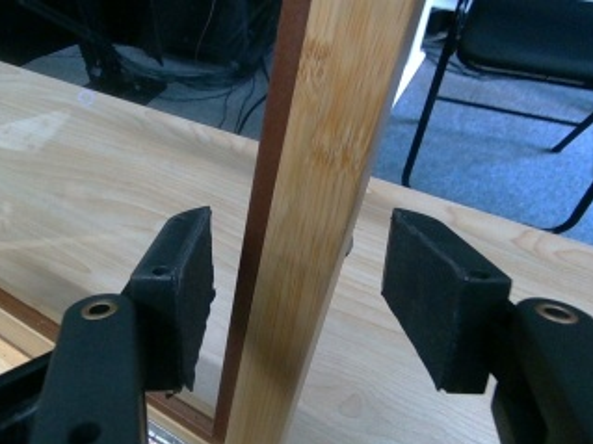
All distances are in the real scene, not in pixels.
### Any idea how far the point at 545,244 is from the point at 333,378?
19.9 cm

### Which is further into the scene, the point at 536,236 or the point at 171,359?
That's the point at 536,236.

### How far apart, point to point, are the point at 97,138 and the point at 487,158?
About 125.4 cm apart.

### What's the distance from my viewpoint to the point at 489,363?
Estimated at 7.7 cm.

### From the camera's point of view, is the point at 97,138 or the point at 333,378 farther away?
Farther: the point at 97,138

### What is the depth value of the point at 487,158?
Approximately 134.4 cm.

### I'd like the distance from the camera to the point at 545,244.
It's 32.4 cm away.

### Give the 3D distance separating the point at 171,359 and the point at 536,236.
About 32.8 cm, straight-line.

